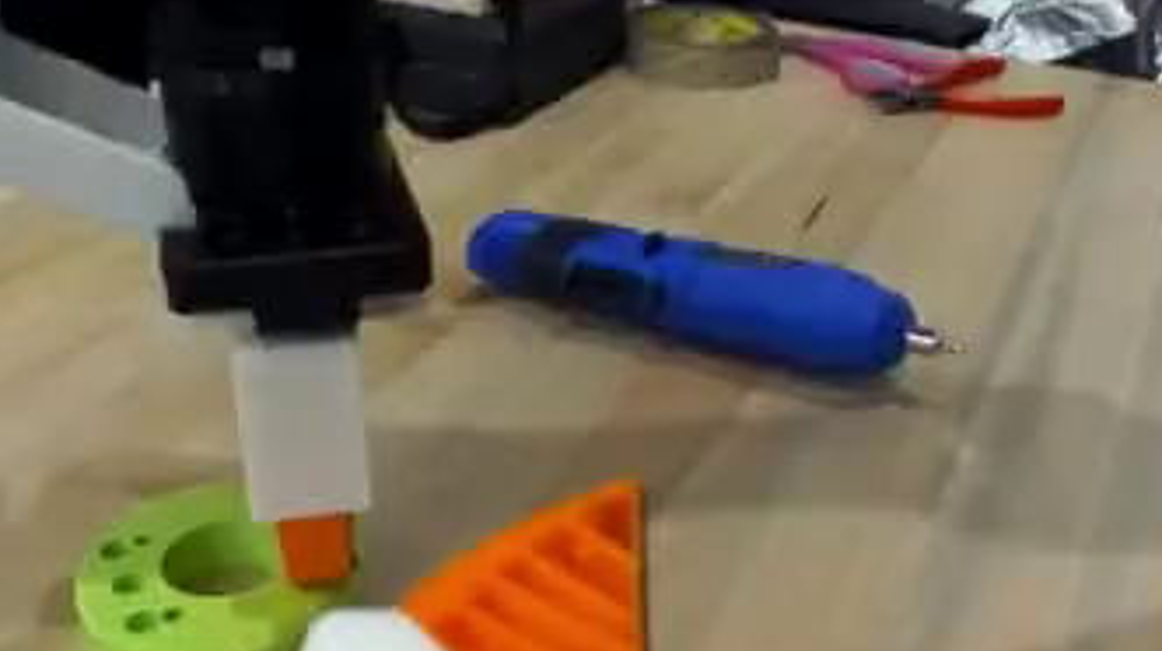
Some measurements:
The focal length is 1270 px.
Query: Can the hand, opened 2 cm, get around the screwdriver @ (698, 292)? (Y/N)
Result: N.
Query: Sanity check: how long is the screwdriver @ (698, 292) really in cm?
Result: About 21.9 cm.
Query: Pick the farther one: the screwdriver @ (698, 292) or the green disc @ (197, 589).
Result: The screwdriver.
